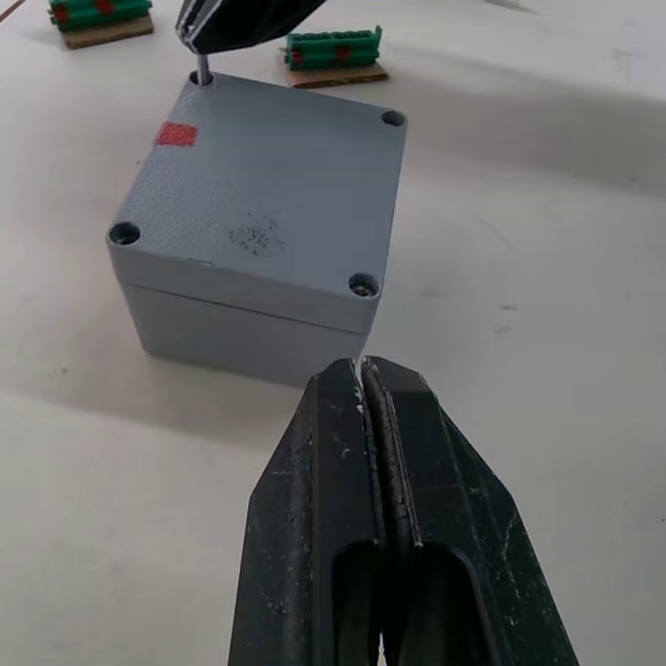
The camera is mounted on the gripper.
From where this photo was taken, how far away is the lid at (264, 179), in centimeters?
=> 15.3 cm
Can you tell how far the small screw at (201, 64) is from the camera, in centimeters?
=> 16.8 cm
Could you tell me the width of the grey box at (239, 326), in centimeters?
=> 7.1 cm
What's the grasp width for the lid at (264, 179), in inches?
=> 2.8 in
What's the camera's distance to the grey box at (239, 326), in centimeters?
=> 15.5 cm
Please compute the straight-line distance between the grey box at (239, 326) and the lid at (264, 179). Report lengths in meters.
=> 0.042 m
